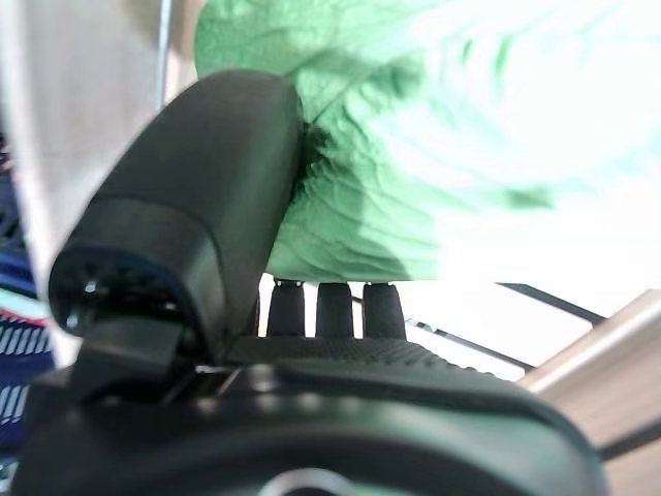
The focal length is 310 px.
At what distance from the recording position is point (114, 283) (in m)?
0.051

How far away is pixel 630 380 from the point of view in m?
0.220

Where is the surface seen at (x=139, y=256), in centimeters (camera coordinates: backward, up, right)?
(-4.7, -0.1, -2.5)

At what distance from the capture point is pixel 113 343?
1.91 inches

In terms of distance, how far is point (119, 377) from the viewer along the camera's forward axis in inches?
1.87

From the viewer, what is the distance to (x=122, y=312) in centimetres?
5.3

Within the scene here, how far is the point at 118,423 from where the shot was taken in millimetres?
45

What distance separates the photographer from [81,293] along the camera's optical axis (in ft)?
0.174

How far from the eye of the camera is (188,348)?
0.174 feet

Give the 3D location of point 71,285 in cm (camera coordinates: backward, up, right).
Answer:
(-5.3, -0.6, -3.8)
